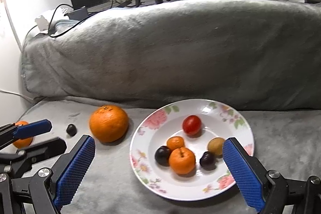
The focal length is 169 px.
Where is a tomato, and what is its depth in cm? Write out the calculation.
Pixel: (192, 124)
Edge pixels: (184, 132), (199, 118)
Size in pixels = √((199 - 184)² + (132 - 118)²) = 21 px
Real size ≈ 3.2 cm
Distance = focal length × real size / size in pixels = 169 × 3.2 / 21 = 25.8 cm
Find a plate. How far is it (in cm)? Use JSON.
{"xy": [247, 135], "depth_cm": 21.0}
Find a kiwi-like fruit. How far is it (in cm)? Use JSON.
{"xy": [216, 146], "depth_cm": 21.4}
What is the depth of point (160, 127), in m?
0.279
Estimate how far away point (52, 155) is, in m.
0.134
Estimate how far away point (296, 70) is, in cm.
20.6
